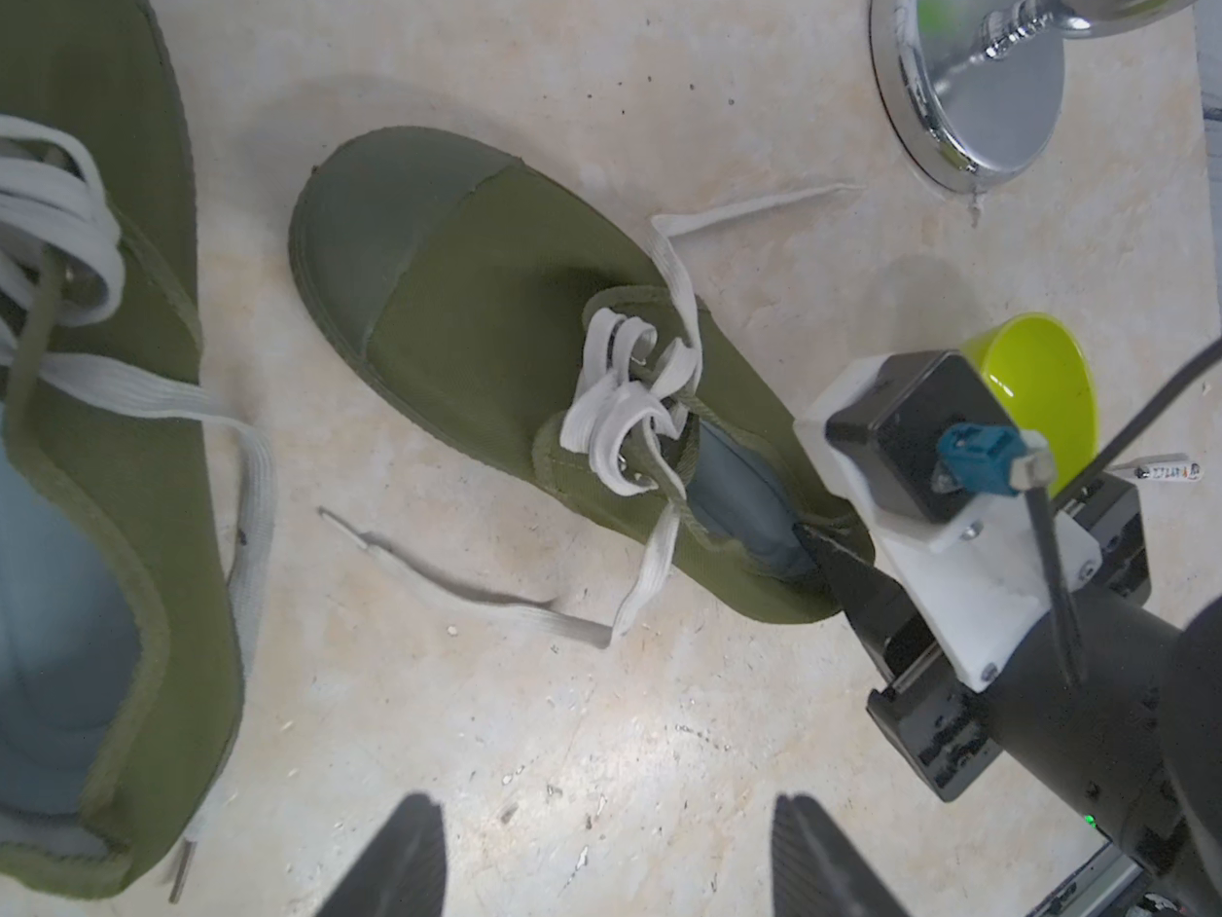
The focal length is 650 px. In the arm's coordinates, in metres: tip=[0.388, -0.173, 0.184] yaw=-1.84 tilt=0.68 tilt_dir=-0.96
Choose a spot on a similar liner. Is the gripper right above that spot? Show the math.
Similar liner: at (6, 586)
Where the gripper would land: (377, 600)
Error right in the image ≈ -0.102 m
Error up in the image ≈ 0.017 m
Image right, in the arm's axes = (cos(yaw), sin(yaw)) = (cos(-1.84), sin(-1.84)) = (-0.266, -0.964)
Image up, in the arm's axes = (-sin(yaw), cos(yaw)) = (0.964, -0.266)
Move = error right × image right + error up × image up = -0.102 × (-0.266, -0.964) + 0.017 × (0.964, -0.266) = (0.044, 0.094) m
Goal = tip + move = (0.388, -0.173) + (0.044, 0.094) = (0.432, -0.079) m
Length of the move = √(0.044² + 0.094²) = 0.104 m
Lined up (within 0.02 m)? 0.104 ≥ 0.02, so no
